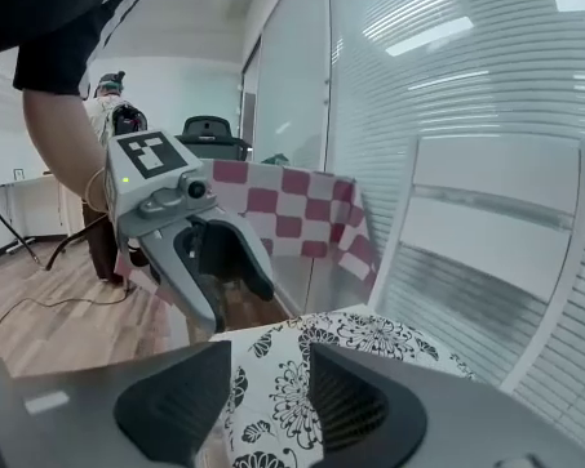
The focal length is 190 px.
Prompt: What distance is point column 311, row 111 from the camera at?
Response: approx. 83.9 centimetres

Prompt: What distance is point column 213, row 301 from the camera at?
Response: approx. 13.4 centimetres

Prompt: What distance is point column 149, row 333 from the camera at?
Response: approx. 69.9 centimetres

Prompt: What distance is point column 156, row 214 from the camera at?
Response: approx. 14.7 centimetres

